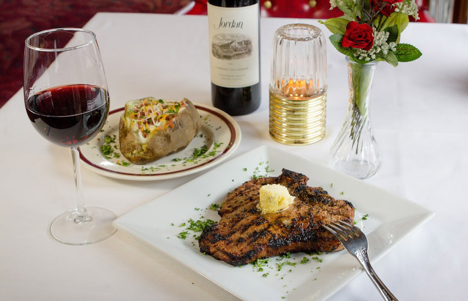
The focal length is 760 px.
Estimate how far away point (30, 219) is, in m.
0.796
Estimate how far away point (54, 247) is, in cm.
75.5
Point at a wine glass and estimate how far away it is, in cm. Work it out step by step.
Location: (69, 114)
Edges: (57, 30), (85, 243)
Apparent size = √((85 − 57)² + (243 − 30)²) = 215 px
Physical size ≈ 20.6 cm
Distance from the camera = focal length × physical size ÷ apparent size = 760 × 20.6 ÷ 215 = 72.8 cm
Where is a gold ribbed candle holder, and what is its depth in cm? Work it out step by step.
Location: (297, 85)
Edges: (296, 144), (299, 23)
Apparent size = √((299 − 296)² + (144 − 23)²) = 121 px
Physical size ≈ 14.3 cm
Distance from the camera = focal length × physical size ÷ apparent size = 760 × 14.3 ÷ 121 = 89.8 cm
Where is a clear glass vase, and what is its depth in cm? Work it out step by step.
Location: (357, 127)
Edges: (355, 177), (360, 64)
Apparent size = √((360 − 355)² + (177 − 64)²) = 113 px
Physical size ≈ 12.7 cm
Distance from the camera = focal length × physical size ÷ apparent size = 760 × 12.7 ÷ 113 = 85.4 cm
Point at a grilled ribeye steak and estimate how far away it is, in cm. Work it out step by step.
Location: (274, 228)
Edges: (199, 238), (353, 207)
Apparent size = √((353 − 199)² + (238 − 207)²) = 157 px
Physical size ≈ 14.8 cm
Distance from the camera = focal length × physical size ÷ apparent size = 760 × 14.8 ÷ 157 = 71.6 cm
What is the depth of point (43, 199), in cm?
82.6
